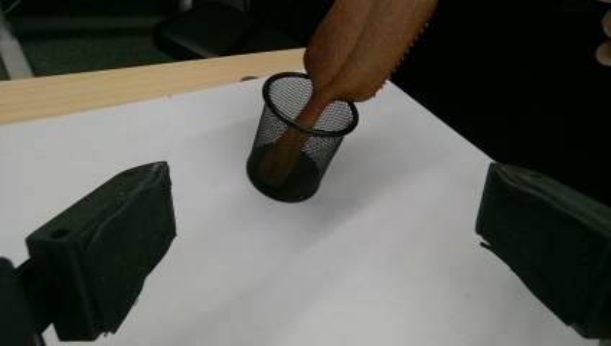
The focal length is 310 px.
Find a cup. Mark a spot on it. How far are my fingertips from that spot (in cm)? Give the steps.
Where the fingertips would meet: pixel (333, 178), depth ≈ 11.2 cm
Cup: pixel (287, 87), depth ≈ 30.7 cm
Ahead = object depth - fingertip depth = 30.7 - 11.2 = 19.5 cm
Right of the fingertips ≈ -2.8 cm
Down from the fingertips ≈ -8.6 cm
Total distance = √(ahead² + right² + down²) = √(19.5² + (-2.8)² + (-8.6)²) = 21.5 cm
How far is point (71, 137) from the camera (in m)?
0.295
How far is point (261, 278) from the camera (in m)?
0.258
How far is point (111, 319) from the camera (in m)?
0.063
